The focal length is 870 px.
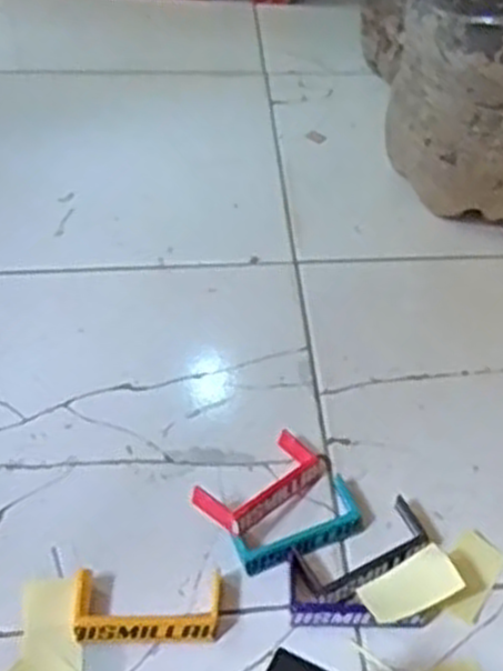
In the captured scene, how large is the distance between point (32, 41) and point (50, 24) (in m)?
0.046

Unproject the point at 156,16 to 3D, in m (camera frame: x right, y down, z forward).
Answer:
(-0.144, -0.483, 1.311)

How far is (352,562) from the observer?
2.344ft

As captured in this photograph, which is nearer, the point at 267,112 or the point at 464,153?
the point at 464,153

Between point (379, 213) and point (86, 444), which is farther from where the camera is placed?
point (379, 213)

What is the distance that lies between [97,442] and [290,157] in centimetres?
46.4

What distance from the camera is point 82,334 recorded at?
2.932ft

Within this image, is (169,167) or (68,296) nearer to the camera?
(68,296)

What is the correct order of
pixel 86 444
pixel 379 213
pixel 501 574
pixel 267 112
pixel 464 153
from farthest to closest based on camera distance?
pixel 267 112 > pixel 379 213 > pixel 464 153 > pixel 86 444 > pixel 501 574

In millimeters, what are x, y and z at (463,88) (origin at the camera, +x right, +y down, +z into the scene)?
(216, -252, 863)

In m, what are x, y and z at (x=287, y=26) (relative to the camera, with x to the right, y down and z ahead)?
(0.052, -0.460, 1.274)

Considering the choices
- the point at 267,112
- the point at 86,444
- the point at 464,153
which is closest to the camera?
the point at 86,444

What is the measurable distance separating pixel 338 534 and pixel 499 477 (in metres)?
0.160

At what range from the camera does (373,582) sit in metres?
0.697

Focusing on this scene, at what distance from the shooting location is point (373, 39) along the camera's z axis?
1149mm

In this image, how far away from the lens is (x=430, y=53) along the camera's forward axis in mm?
867

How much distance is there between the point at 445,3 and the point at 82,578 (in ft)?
2.087

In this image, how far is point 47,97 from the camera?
1144mm

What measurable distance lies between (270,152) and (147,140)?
0.500ft

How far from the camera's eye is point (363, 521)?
745 mm

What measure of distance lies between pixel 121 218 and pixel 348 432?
0.377m

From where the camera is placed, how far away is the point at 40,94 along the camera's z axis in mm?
1152

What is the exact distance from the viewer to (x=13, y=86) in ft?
3.856
